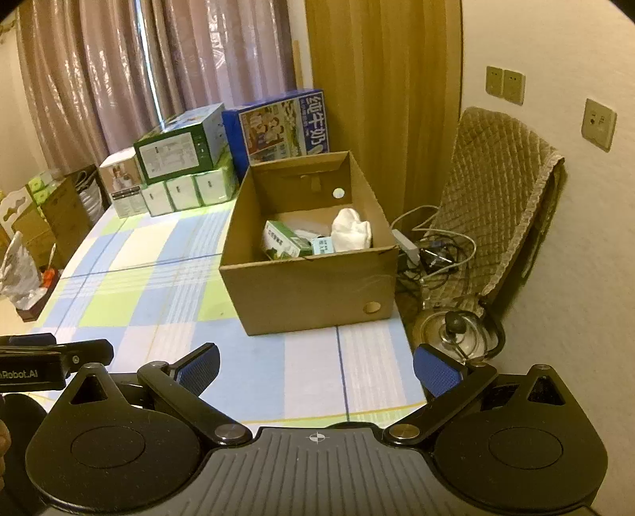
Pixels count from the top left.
(1) Pick the nearer of the crumpled white cloth at column 351, row 230 and the spot at column 418, row 294. Answer in JSON.
Solution: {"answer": "crumpled white cloth at column 351, row 230"}
(2) What's the 3D distance the crumpled white cloth at column 351, row 230 to the quilted chair at column 496, row 199? Give it in millimeters. Answer in JSON.
Solution: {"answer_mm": 484}
(3) Which sits in front relative to the camera, the blue milk carton case at column 278, row 127 or the open cardboard box at column 310, row 286? Answer in JSON.
Solution: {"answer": "open cardboard box"}
(4) Where along the depth axis is the spot at column 436, row 72, counting from the camera? Give it in millimeters. Answer in JSON.
Solution: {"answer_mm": 743}
(5) What's the range from the camera to the quilted chair at column 496, row 199? Give it in millimeters. Answer in JSON.
Solution: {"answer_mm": 678}
(6) Estimate depth: the green box at column 181, row 149. Give it in millimeters. Answer in JSON.
Solution: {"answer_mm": 629}
(7) Tell me: the spot at column 528, row 326 or the kettle at column 457, row 334, which is nearer the camera? Answer in JSON.
Solution: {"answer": "kettle at column 457, row 334"}
(8) At what distance from the camera does the spot at column 274, row 398 appear? Give it in millimeters. Answer in JSON.
Solution: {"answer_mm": 345}
